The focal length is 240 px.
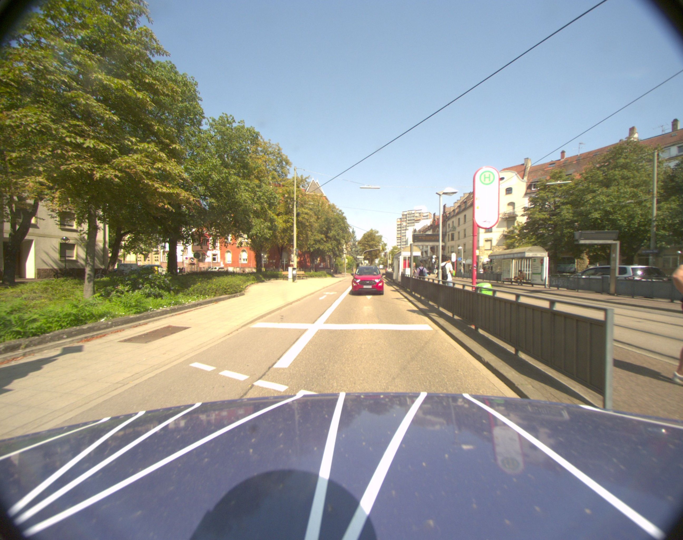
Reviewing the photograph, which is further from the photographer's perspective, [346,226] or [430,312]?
[346,226]

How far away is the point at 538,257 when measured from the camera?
1646 cm

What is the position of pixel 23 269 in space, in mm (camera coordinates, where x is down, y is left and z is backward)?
(-250, 27234, -20430)

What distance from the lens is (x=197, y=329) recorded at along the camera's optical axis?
634 cm

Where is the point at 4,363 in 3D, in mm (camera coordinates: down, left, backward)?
(1466, 5452, -3867)

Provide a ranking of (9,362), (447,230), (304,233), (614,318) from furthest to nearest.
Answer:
(447,230)
(304,233)
(614,318)
(9,362)

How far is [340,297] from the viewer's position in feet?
42.4

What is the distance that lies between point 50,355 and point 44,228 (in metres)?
27.7

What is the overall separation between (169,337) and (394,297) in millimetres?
11488

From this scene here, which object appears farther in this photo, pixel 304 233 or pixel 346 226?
pixel 346 226

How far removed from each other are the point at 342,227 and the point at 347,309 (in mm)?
24393

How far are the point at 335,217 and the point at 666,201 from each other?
111ft

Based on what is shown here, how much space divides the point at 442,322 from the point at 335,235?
2601 cm

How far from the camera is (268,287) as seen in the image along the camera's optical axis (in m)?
16.1

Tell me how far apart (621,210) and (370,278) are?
915 inches

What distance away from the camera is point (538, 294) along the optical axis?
638 inches

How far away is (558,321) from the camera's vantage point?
832cm

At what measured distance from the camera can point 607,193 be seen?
2501 cm

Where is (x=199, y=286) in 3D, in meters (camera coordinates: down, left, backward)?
(0.58, 6.00, -10.05)

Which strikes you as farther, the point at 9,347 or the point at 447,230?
the point at 447,230

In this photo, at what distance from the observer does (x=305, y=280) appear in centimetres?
2448

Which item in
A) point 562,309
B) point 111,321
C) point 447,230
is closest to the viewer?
point 111,321

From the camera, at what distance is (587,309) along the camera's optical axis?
10698mm
